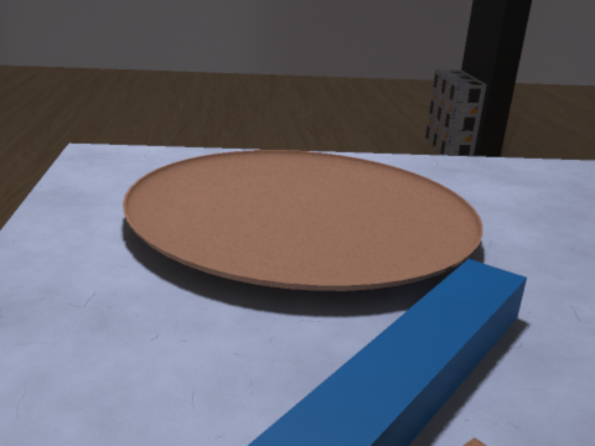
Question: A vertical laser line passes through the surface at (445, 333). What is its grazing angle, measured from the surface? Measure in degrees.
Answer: 90

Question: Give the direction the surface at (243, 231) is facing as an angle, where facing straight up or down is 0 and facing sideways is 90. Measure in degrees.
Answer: 0

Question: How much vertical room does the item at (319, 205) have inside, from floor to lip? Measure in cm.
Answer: 1.3

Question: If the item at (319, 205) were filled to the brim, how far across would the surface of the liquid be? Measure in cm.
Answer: 23.6

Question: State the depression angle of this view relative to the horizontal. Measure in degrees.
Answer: 23

